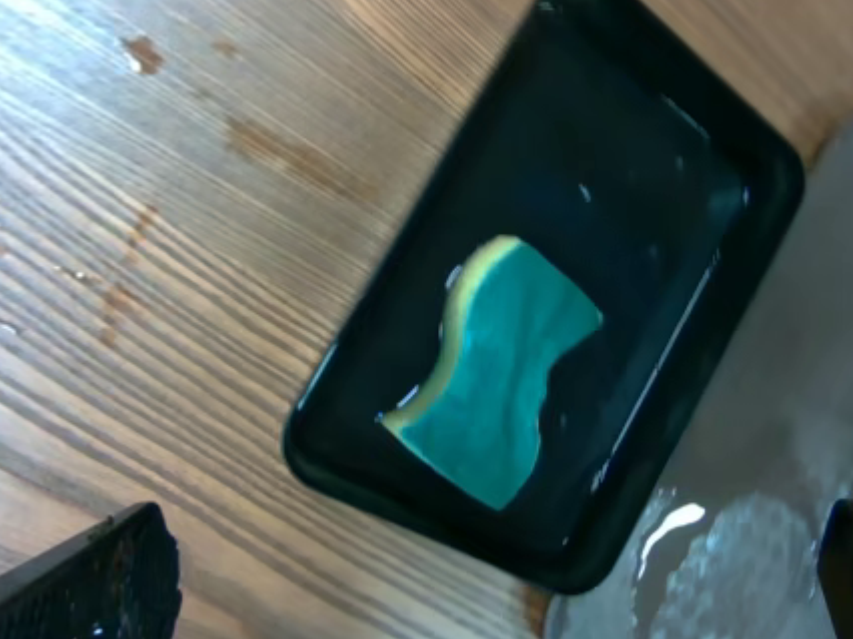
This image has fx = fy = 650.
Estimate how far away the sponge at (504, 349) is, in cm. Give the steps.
True span ≈ 11.3 cm
Edge pixels: (441, 473), (549, 262)
Span in the image = sqrt((549 - 441)^2 + (473 - 262)^2) = 237 px
Distance from the camera = focal length * true span / span in the image = 650 * 11.3 / 237 = 31.0 cm
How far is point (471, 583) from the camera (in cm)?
34.8
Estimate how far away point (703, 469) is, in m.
0.40
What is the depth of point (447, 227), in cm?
32.3
